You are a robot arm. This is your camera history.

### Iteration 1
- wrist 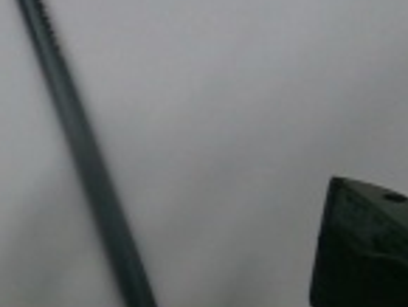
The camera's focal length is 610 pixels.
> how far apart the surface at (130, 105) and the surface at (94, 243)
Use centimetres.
3.6 cm
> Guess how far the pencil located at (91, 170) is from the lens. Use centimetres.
14.9 cm
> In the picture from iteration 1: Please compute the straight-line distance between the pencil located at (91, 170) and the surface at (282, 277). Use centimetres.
5.8 cm
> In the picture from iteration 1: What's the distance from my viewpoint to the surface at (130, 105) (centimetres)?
15.4 cm

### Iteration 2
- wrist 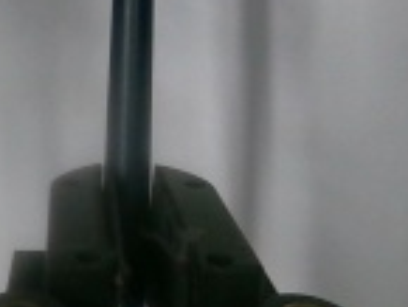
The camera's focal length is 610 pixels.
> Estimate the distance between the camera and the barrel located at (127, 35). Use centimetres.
8.9 cm
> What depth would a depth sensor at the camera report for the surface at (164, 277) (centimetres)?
8.3 cm
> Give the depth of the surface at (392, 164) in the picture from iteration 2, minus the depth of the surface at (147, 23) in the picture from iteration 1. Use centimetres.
2.5 cm

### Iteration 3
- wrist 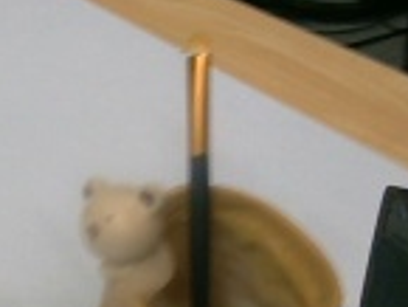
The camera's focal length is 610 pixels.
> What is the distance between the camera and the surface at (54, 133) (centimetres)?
36.3 cm
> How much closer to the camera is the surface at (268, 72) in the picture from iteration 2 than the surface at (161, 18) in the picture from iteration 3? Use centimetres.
31.2 cm
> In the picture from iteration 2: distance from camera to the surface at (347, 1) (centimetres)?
17.4 cm
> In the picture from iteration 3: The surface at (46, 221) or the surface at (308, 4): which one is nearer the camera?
The surface at (46, 221)
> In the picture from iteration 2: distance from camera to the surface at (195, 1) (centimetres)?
17.3 cm
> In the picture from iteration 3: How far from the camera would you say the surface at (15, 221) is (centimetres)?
31.2 cm
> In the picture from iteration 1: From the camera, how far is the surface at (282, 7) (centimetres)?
16.2 cm
